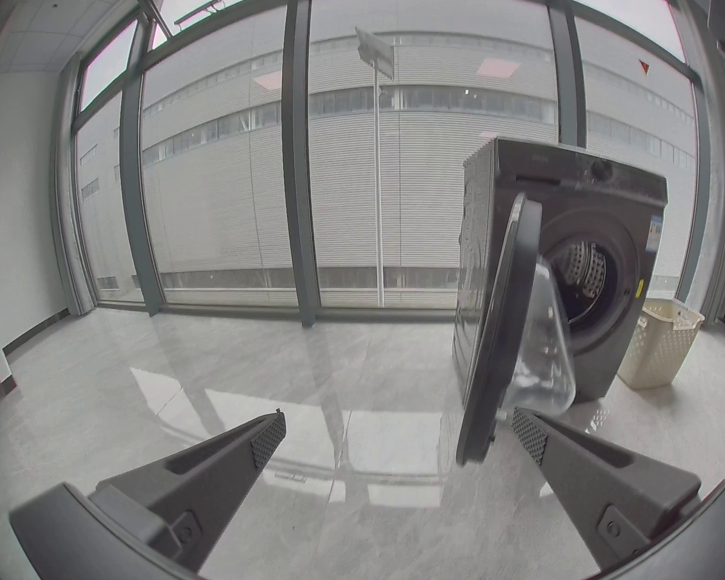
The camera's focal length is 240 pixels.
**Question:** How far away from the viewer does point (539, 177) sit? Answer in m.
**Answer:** 0.443 metres

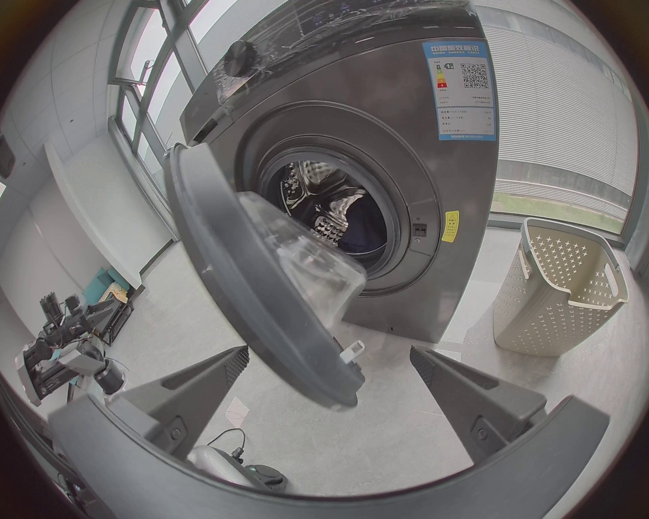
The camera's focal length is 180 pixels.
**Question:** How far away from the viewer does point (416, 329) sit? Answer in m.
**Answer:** 0.474 metres

